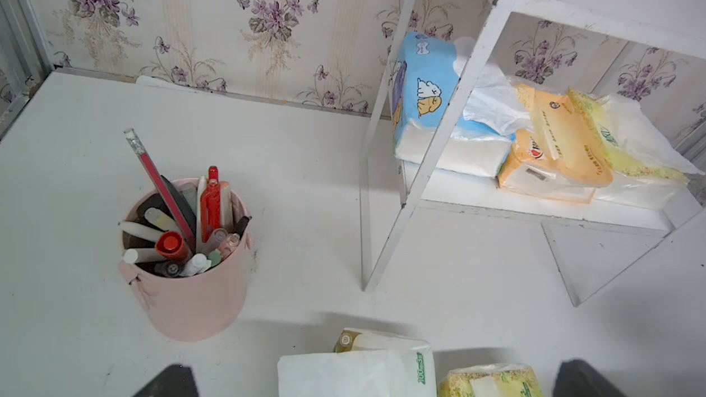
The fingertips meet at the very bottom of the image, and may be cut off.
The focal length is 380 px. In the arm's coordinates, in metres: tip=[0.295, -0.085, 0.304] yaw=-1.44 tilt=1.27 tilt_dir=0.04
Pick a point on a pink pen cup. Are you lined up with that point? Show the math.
Pink pen cup: at (196, 293)
Where the gripper would land if lowered vertically: below the image
Gap right in the image ≈ -0.090 m
Gap up in the image ≈ 0.113 m
Image right, in the arm's axes = (cos(yaw), sin(yaw)) = (cos(-1.44), sin(-1.44)) = (0.130, -0.991)
Image up, in the arm's axes = (-sin(yaw), cos(yaw)) = (0.991, 0.130)
Move = gap right × image right + gap up × image up = -0.090 × (0.130, -0.991) + 0.113 × (0.991, 0.130) = (0.100, 0.104) m
Target = tip + move = (0.295, -0.085) + (0.100, 0.104) = (0.395, 0.019) m
Distance to move = √(0.100² + 0.104²) = 0.144 m
Lined up (within 0.02 m)? 0.144 ≥ 0.02, so no
